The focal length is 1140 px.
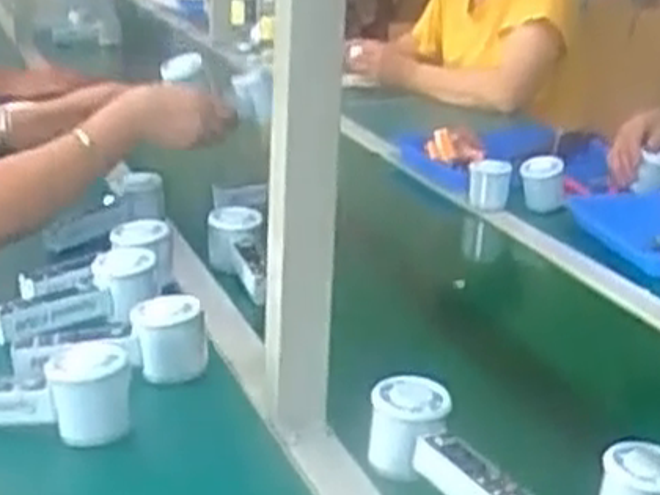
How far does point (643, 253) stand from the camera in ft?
4.426

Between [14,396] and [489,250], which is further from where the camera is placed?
[489,250]

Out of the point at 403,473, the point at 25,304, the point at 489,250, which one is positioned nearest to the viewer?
the point at 403,473

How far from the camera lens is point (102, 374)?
0.845m

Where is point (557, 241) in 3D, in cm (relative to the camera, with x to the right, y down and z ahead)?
(28.3, -0.8, 139.6)

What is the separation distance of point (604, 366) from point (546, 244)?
0.215m

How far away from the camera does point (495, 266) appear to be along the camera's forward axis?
154.6 centimetres

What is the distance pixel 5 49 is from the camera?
272.1 cm

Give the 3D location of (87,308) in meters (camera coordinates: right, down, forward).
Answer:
(-0.214, 0.055, 1.044)

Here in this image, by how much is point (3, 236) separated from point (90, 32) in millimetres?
1627

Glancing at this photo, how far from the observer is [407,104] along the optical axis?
2.235m

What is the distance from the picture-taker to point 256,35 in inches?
106.84

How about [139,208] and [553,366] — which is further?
[553,366]

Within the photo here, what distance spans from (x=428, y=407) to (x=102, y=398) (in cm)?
23.8

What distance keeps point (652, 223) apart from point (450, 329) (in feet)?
1.583

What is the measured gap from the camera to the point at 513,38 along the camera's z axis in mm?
2080

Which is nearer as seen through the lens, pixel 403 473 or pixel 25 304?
pixel 403 473

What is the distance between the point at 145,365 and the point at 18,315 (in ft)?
0.411

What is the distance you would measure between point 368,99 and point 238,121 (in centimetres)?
101.8

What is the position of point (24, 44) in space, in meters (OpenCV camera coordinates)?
(-0.712, -0.476, 2.795)

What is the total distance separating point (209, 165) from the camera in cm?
133.5

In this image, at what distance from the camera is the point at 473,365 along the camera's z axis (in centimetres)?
174.8

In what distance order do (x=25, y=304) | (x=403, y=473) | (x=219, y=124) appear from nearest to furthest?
(x=403, y=473), (x=25, y=304), (x=219, y=124)
